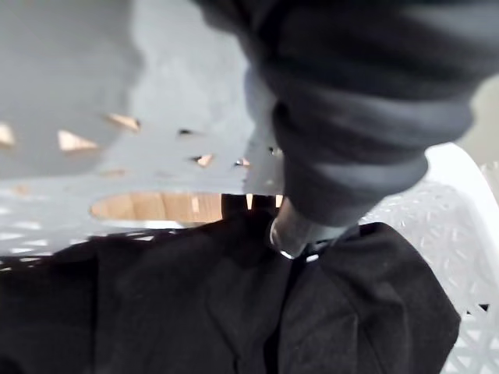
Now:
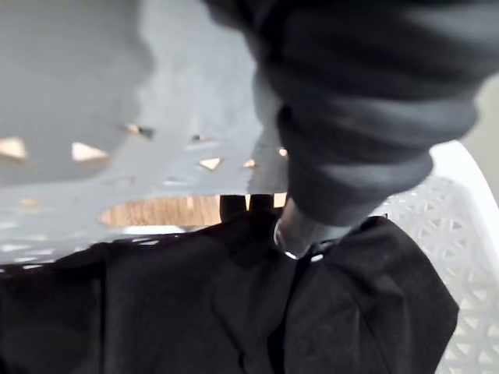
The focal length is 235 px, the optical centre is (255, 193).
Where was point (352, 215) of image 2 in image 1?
on the gripper
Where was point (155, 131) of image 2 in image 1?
moved
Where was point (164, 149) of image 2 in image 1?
moved
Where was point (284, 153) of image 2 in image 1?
moved
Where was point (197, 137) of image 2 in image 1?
moved
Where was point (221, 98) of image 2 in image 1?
moved
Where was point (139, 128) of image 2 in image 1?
moved
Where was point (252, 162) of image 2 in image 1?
moved
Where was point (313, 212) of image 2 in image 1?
on the gripper
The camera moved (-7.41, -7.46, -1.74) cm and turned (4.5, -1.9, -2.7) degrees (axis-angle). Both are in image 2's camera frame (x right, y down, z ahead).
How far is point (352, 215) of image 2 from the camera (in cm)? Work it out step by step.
Same point in image 1: it moves with the camera, so can't triangulate
Estimated depth ~ 7.7 cm
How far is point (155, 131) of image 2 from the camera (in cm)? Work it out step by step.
Same point in image 1: it moved, so can't triangulate
Estimated depth ~ 6.7 cm
